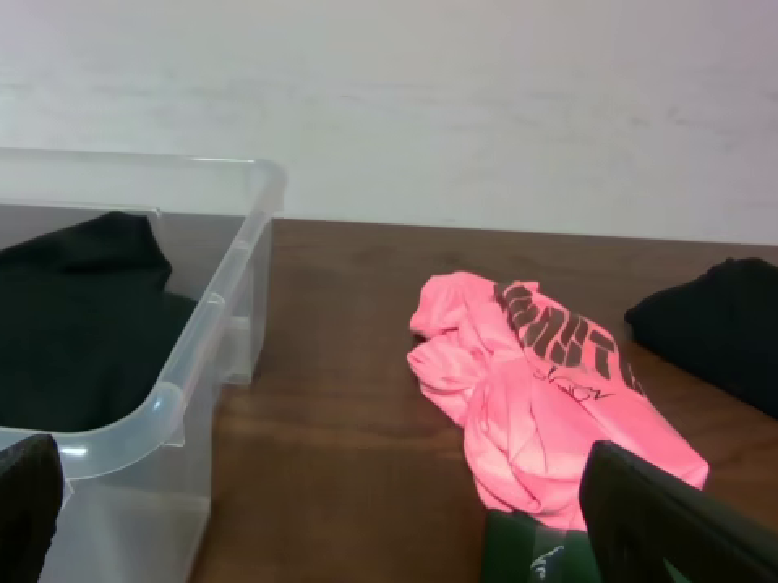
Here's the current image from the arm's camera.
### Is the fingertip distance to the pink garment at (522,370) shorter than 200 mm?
no

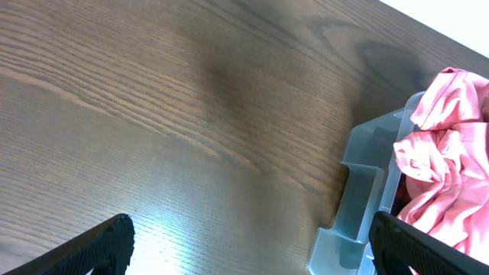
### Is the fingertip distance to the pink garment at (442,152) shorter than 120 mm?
no

